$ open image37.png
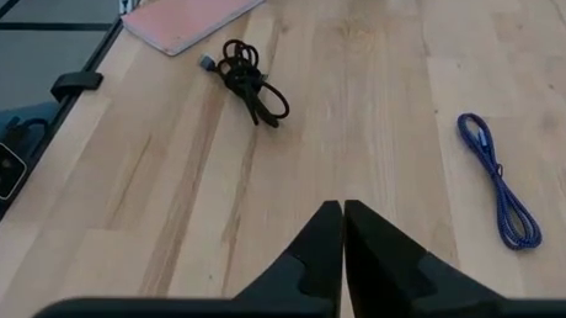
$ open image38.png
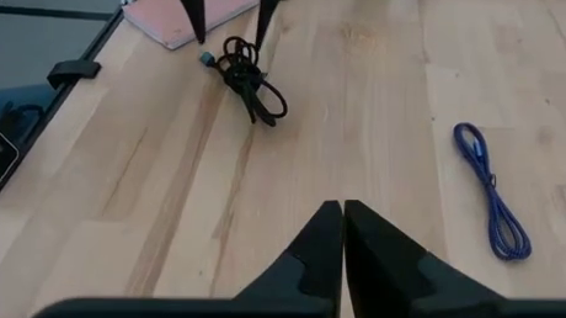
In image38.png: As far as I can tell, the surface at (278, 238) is thirty-five centimetres from the camera.
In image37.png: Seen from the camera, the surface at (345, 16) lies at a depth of fifty-four centimetres.
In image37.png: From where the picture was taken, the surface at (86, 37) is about two hundred eight centimetres away.
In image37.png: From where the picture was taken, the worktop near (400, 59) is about forty-seven centimetres away.
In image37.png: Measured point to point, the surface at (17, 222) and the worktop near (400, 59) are forty-four centimetres apart.
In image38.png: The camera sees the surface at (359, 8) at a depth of fifty-six centimetres.
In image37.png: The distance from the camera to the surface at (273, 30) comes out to fifty-four centimetres.
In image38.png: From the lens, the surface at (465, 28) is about fifty-one centimetres away.
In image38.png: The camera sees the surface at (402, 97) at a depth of forty-four centimetres.
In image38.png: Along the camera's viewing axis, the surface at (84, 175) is forty centimetres out.
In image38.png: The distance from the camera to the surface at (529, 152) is thirty-nine centimetres.
